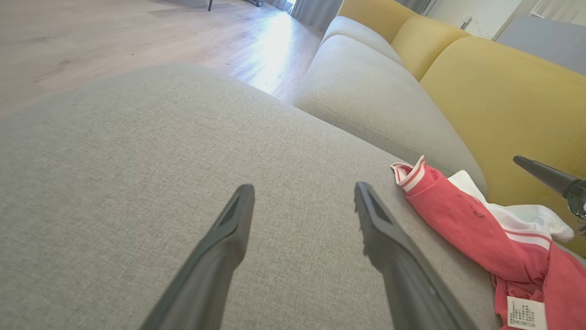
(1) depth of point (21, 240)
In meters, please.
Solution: approximately 0.146 meters
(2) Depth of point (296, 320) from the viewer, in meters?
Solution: approximately 0.166 meters
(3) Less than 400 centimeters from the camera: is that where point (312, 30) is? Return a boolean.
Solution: true
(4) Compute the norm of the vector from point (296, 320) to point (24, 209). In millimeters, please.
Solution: approximately 189 millimeters
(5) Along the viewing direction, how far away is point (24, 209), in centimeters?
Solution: approximately 15.8 centimeters
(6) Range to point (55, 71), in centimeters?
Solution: approximately 80.5 centimeters
